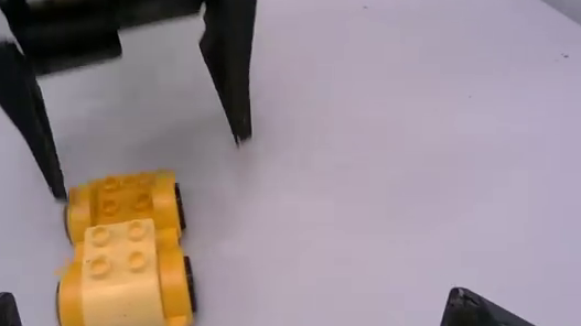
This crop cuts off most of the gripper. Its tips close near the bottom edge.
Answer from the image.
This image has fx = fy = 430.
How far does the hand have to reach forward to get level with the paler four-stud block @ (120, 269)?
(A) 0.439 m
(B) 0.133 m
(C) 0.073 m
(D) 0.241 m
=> C
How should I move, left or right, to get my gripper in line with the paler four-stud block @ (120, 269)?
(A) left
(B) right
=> A
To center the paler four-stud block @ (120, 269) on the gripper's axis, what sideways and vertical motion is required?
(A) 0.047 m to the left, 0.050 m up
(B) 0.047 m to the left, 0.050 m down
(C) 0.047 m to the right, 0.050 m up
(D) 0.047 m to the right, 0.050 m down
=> B
